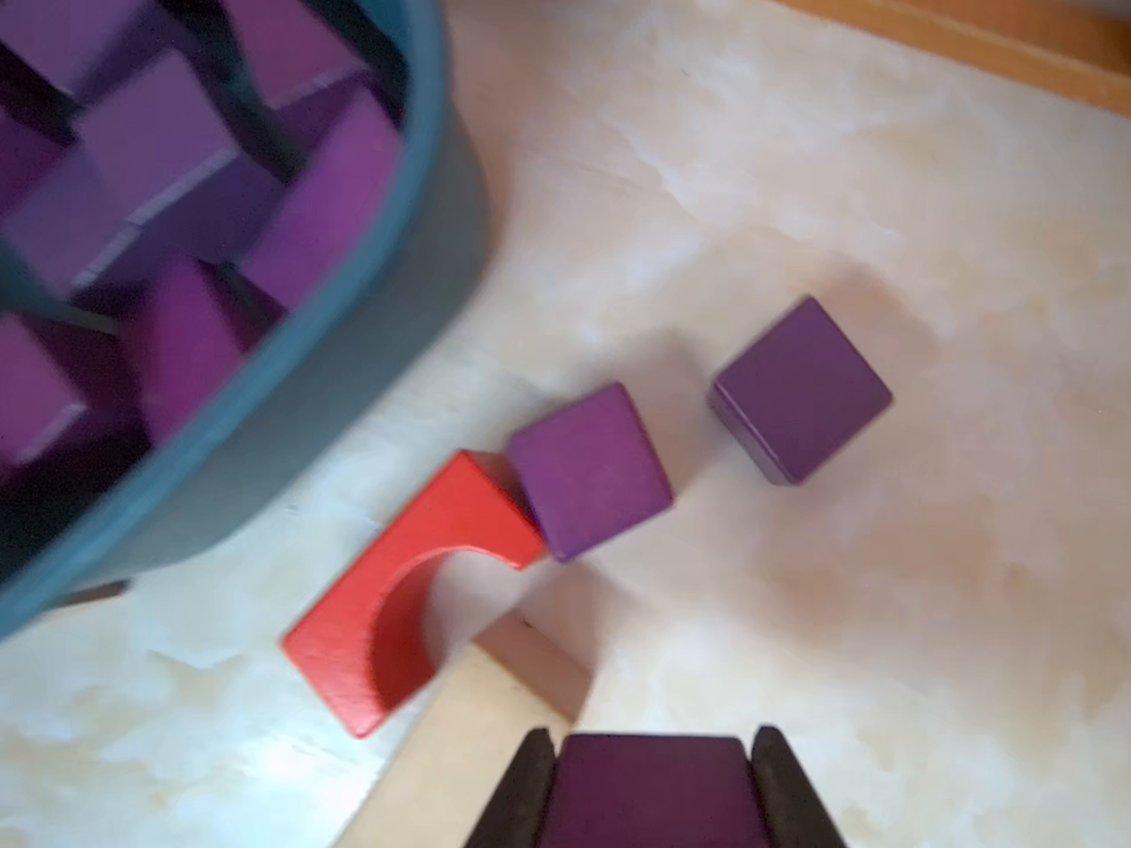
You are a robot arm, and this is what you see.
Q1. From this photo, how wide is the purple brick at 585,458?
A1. 2.9 cm

